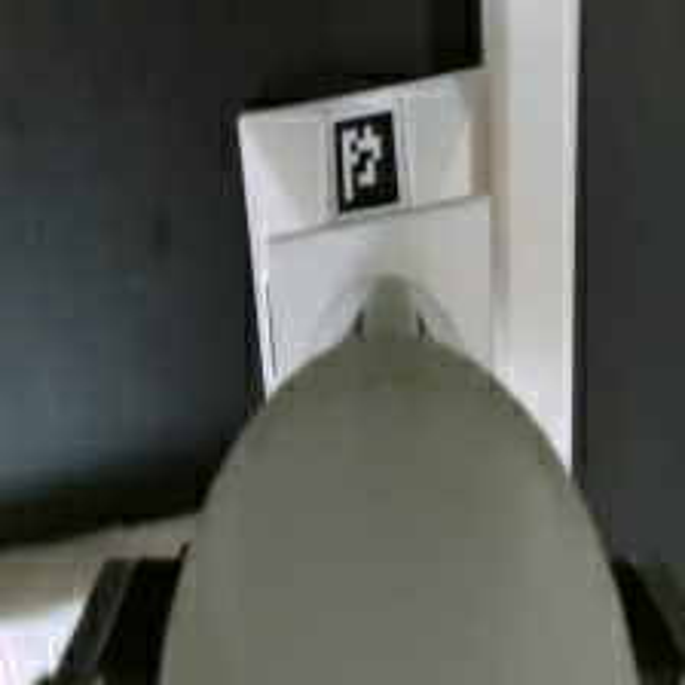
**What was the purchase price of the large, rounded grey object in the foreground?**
The purchase price cannot be determined from the photo.

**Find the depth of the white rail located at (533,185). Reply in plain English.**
From the lens, the white rail located at (533,185) is about 5.8 inches away.

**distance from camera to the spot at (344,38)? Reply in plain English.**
The spot at (344,38) has a depth from the camera of 6.6 inches.

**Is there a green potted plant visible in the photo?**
No, there is no green potted plant visible in the photo.

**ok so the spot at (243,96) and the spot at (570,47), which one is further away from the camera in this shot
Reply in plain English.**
Between the spot at (243,96) and the spot at (570,47), the one lying at greater depth is the spot at (243,96).

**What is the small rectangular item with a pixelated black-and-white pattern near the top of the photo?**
A printed fiducial marker

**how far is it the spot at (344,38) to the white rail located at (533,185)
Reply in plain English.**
A string stretched from the spot at (344,38) to the white rail located at (533,185) would measure 2.7 inches.

